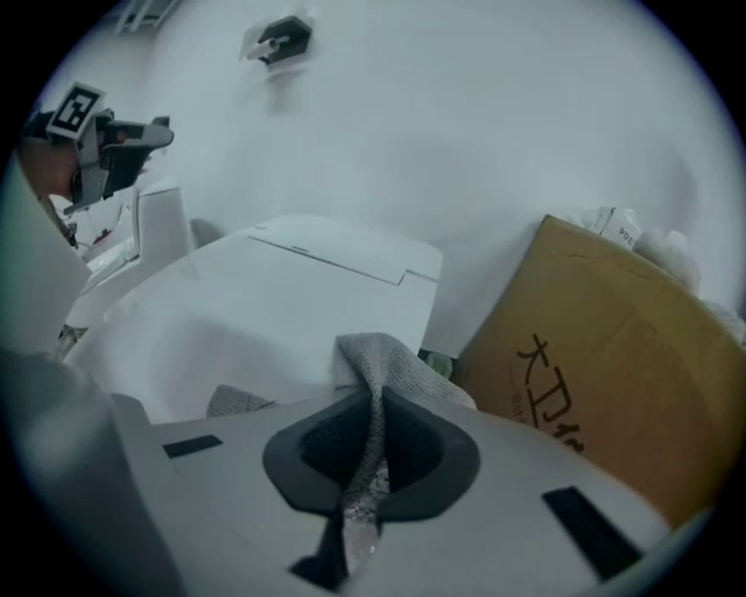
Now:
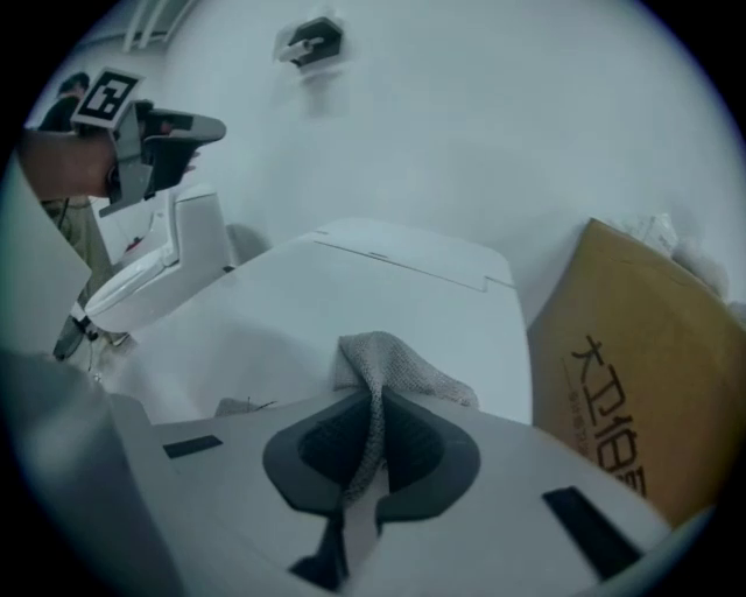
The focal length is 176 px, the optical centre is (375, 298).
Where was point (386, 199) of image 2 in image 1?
[334, 196]
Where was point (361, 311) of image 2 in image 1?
[258, 302]
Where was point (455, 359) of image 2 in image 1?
[329, 352]
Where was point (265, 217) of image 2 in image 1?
[224, 212]
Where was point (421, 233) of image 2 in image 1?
[358, 229]
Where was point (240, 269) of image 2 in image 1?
[176, 264]
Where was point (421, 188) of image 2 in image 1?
[367, 185]
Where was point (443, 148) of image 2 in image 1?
[390, 145]
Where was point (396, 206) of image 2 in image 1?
[344, 203]
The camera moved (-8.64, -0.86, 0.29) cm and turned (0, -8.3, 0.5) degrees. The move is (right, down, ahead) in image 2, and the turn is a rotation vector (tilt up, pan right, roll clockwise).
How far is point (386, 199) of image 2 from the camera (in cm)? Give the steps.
Match in image 1: (334, 196)
Lens distortion: too large to triangulate
Estimated depth: about 48.4 cm
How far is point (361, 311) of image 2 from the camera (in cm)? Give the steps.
Match in image 1: (258, 302)
Lens distortion: too large to triangulate
Estimated depth: about 18.4 cm
